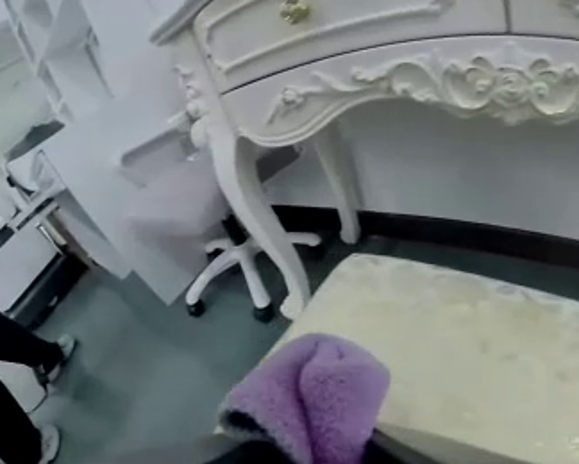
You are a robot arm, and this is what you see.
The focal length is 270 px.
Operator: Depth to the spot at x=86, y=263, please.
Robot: About 176.4 cm
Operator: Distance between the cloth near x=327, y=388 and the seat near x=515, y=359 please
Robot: About 14.3 cm
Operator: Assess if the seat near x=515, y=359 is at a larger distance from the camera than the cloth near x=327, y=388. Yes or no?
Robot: Yes
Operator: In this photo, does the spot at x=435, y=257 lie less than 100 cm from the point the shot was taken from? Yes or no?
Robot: Yes
